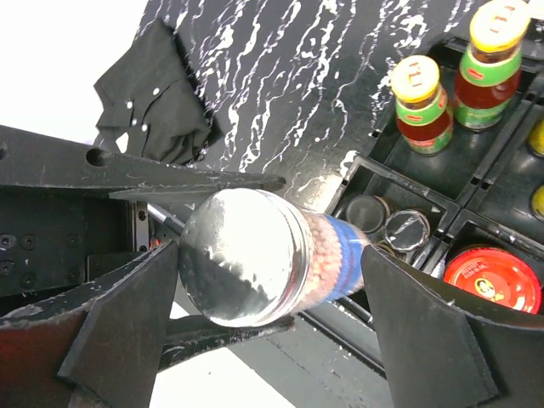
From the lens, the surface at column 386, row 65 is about 44.5 centimeters away.
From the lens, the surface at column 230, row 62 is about 56.4 centimeters away.
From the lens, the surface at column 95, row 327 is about 7.9 centimeters away.
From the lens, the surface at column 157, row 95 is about 59.3 centimeters away.
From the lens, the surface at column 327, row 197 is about 47.4 centimeters away.
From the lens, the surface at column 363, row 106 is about 45.6 centimeters away.
